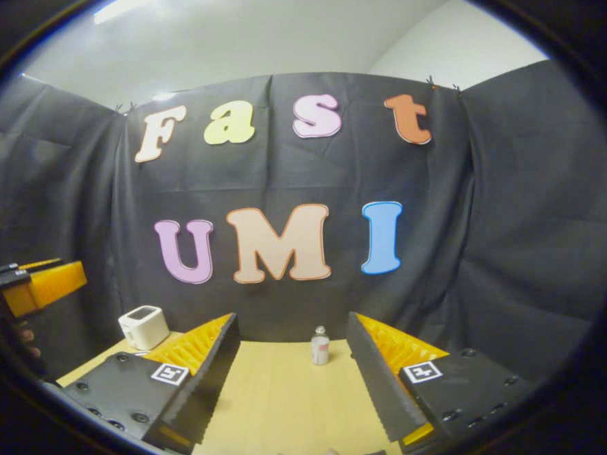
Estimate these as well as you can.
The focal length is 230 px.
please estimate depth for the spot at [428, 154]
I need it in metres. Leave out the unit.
0.759
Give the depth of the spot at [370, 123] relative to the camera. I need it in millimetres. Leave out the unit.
745
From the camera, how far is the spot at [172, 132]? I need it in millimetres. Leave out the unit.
757
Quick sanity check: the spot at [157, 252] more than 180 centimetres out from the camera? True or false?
false
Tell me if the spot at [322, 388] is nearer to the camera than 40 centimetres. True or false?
false
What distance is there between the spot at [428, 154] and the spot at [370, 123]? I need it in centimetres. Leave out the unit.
27.8
